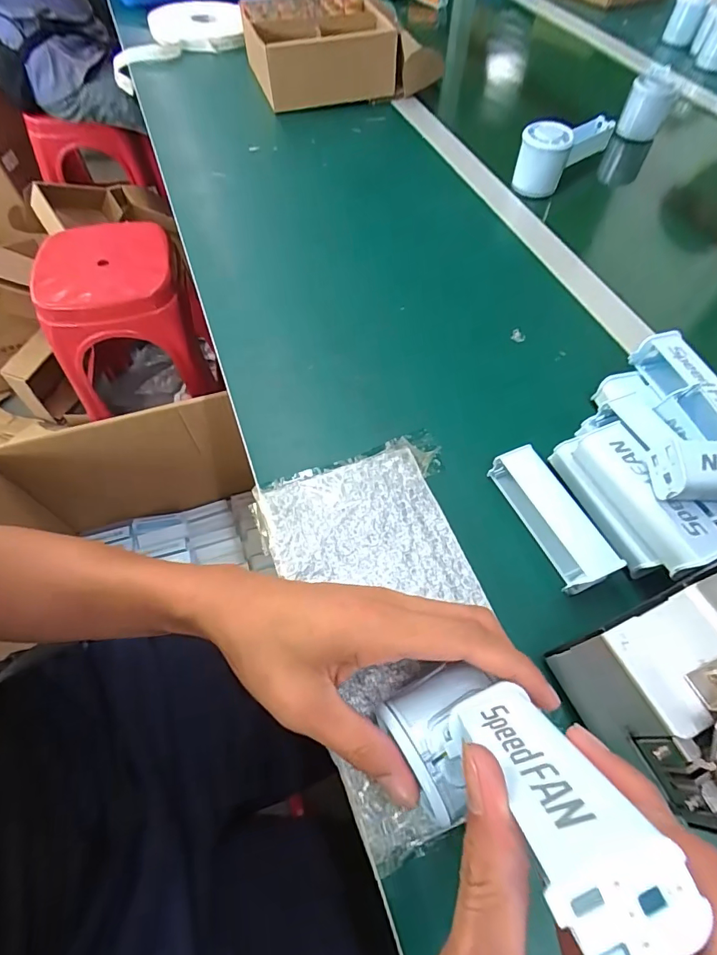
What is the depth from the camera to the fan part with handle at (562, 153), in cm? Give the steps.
Edge pixels: (515, 192), (604, 115)
Real size across the line of sight ≈ 14.5 cm
Apparent size = √((604 - 515)² + (192 - 115)²) = 118 px
Focal length ≈ 450 px
Depth = focal length · real size / apparent size = 450 · 14.5 / 118 = 55.3 cm
